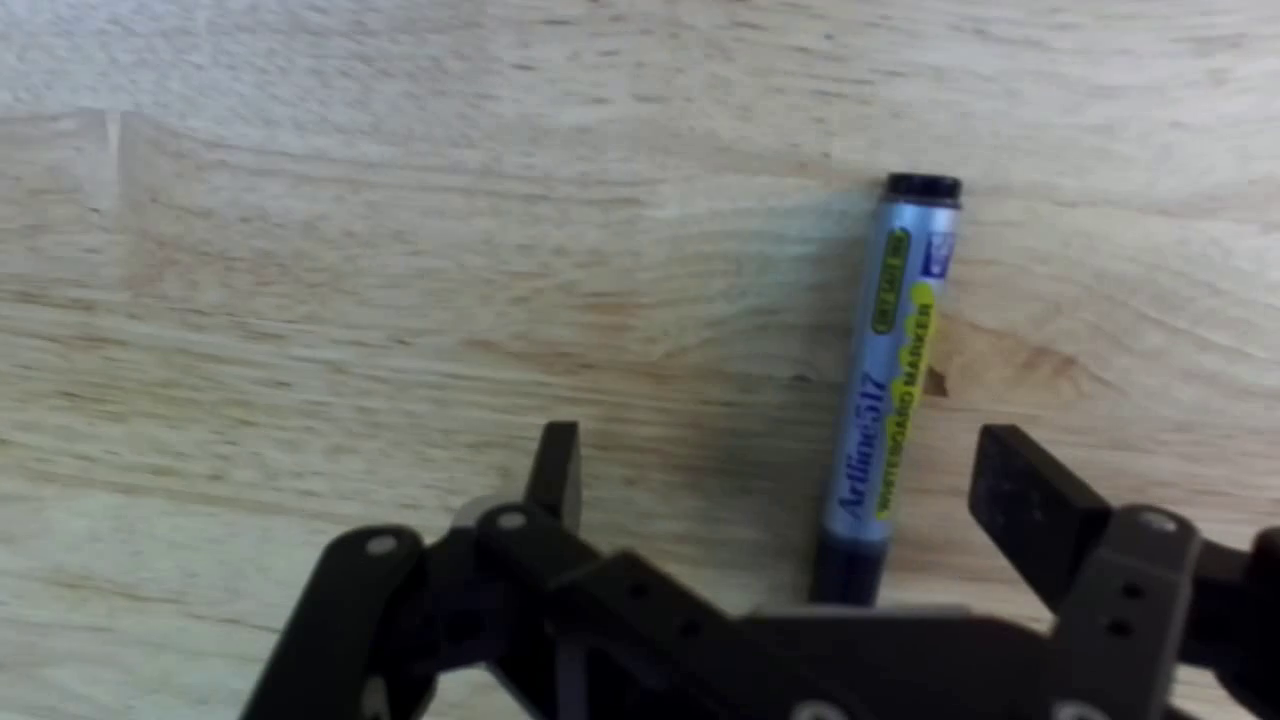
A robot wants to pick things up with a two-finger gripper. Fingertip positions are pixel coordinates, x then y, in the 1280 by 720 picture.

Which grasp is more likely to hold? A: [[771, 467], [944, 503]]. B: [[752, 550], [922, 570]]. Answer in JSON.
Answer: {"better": "A", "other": "off_balance"}

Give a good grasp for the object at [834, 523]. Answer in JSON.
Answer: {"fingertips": [[794, 391], [951, 408]]}

